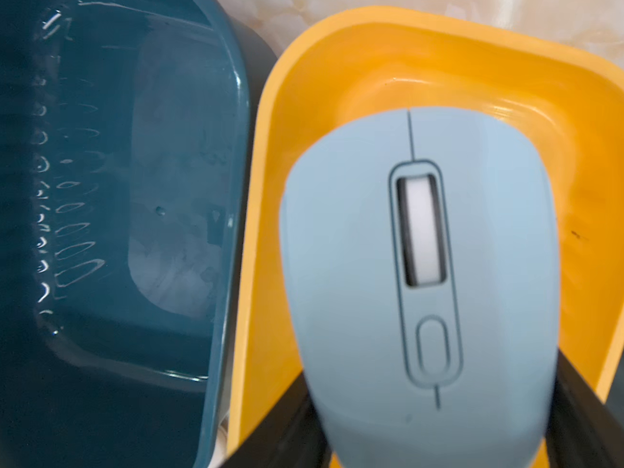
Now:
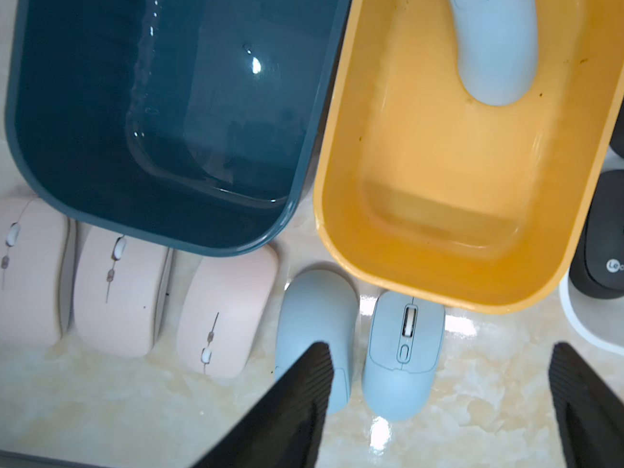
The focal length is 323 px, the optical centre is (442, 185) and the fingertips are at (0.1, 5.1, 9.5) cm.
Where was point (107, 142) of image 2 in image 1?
[16, 340]
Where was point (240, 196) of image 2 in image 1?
[179, 378]
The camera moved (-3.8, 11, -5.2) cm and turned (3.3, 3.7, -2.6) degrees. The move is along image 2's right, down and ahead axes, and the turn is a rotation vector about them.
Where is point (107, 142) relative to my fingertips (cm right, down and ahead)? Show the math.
Same point in image 1: (16, 340)
Lens distortion: small
With the camera's turn undone = (16, 340) rotated by (-3.3, -3.7, 2.6) degrees = (-70, 357)
Shift in y = 357 - 142 = 215 px
Pixels from centre = 357 - 185 = 172 px
Depth = (focal length × move down - pixels from centre × move ahead) / shift = (323 × 11 - 172 × (-5.2)) / 215 = (3553 - (-894.4)) / 215 = 4447.4 / 215 = 20.7 cm
Right of the camera ≈ -21.6 cm
Down from the camera ≈ -2.5 cm
From the fingertips = (right, down, depth) - fingertips = (-21.6, -2.5, 20.7) - (0.1, 5.1, 9.5) = (-21.7, -7.6, 11.2) cm
Between the fingers? no
